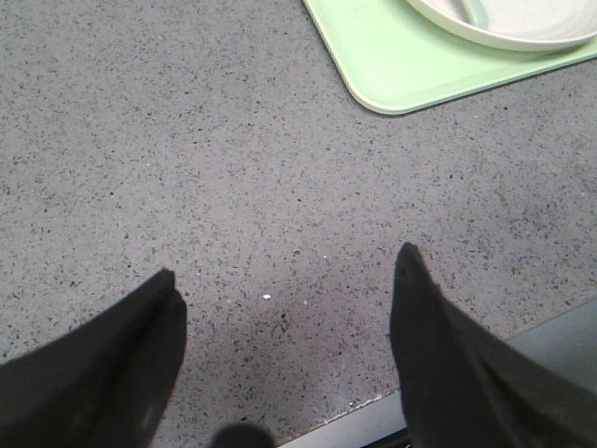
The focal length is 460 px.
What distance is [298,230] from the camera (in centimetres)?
30.2

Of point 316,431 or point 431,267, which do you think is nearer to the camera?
point 316,431

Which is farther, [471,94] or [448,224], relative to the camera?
[471,94]

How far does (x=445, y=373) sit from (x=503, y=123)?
0.307 meters

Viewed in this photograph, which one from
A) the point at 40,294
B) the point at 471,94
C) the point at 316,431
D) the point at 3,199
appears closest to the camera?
the point at 316,431

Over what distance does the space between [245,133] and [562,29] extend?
0.936 feet

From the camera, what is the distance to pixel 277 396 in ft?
0.848

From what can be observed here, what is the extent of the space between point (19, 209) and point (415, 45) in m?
0.314

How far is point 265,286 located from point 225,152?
10.0 centimetres

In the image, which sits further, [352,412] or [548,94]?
[548,94]

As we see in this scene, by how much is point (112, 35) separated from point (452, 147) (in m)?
0.275

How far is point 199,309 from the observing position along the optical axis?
0.276m

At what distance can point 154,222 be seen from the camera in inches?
11.67

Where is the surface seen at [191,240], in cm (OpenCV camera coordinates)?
(-6.9, 2.4, 29.4)

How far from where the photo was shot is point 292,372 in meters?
0.264

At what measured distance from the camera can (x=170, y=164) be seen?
0.315 meters

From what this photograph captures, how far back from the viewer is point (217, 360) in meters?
0.264

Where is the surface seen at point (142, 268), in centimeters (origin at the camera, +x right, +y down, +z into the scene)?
(-9.7, 4.0, 28.3)

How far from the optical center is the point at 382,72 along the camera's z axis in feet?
1.180

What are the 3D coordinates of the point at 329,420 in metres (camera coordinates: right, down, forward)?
(0.017, 0.120, 0.254)

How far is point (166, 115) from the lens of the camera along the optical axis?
33.2 cm

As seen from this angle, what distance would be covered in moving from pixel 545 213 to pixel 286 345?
201 mm

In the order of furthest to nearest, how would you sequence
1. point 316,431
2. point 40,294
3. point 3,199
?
point 3,199, point 40,294, point 316,431
